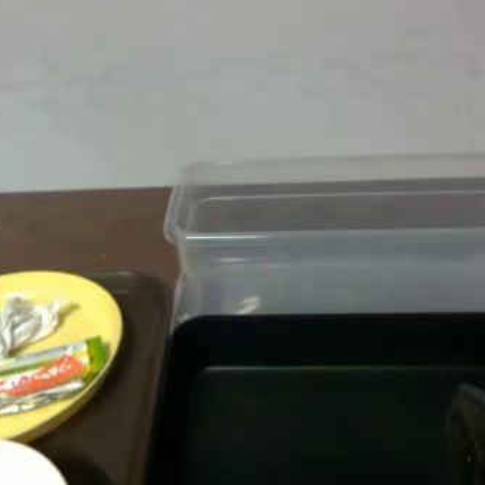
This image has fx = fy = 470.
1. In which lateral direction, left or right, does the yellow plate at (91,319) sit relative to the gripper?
Left
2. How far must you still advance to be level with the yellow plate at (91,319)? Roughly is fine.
0.25 m
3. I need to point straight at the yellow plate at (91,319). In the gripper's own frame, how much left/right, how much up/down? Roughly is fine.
Left: 0.09 m, down: 0.13 m
